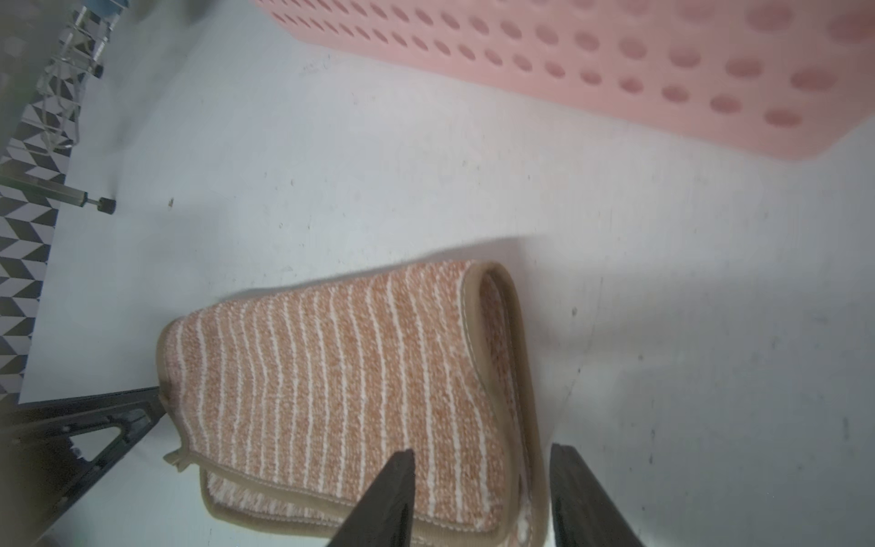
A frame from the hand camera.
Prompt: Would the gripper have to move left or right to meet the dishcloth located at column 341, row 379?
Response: left

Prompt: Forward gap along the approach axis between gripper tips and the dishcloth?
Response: 5.7 centimeters

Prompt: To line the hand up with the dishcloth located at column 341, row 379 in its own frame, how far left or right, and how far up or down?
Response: 5.8 centimeters to the left and 2.5 centimeters down

